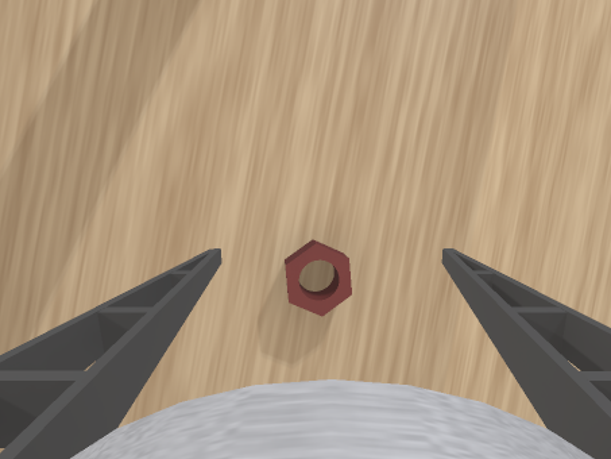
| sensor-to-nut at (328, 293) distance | 234 mm |
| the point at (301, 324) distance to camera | 249 mm |
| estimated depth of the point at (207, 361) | 247 mm |
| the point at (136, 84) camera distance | 226 mm |
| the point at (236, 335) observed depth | 246 mm |
